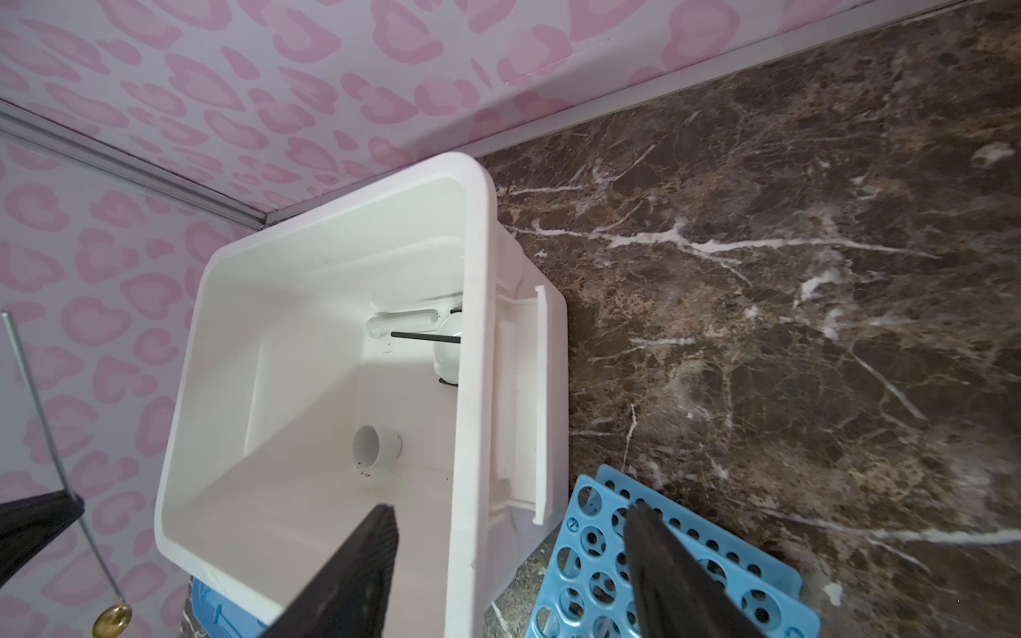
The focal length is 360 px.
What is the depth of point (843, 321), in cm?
22.6
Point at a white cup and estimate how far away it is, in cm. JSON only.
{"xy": [377, 442], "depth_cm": 36.6}
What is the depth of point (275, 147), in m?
0.506
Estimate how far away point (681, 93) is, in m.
0.307
